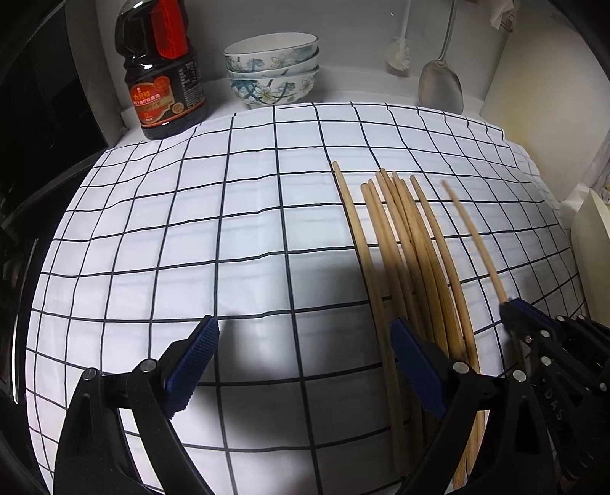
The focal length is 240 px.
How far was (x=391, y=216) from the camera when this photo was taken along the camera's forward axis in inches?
6.64

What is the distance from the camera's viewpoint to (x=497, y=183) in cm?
20.6

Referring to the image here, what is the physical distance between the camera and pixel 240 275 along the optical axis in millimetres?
142

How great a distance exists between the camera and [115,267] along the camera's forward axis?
0.461ft

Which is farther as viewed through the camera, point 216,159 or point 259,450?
point 216,159

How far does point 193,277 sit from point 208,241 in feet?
0.095

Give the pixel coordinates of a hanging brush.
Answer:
(398, 53)

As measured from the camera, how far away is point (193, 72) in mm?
195

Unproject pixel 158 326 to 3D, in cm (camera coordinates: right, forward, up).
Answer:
(-9.3, 12.2, -4.6)

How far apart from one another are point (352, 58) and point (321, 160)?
25.1 cm

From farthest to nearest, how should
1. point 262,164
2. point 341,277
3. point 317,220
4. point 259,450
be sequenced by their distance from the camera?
point 262,164
point 317,220
point 341,277
point 259,450

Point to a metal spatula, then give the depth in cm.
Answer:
[440,88], 23.7 cm

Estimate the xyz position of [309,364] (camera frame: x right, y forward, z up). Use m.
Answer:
(0.002, 0.115, -0.059)

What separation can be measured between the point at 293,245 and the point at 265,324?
0.055 meters

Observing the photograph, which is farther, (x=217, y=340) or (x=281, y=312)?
(x=281, y=312)

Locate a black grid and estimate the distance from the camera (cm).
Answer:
(229, 236), 15.7 cm

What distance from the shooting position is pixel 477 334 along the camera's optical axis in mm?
121

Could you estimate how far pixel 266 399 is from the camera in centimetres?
10.4

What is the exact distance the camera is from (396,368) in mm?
113

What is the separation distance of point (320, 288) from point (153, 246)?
0.128 metres

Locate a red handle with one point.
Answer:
(169, 30)
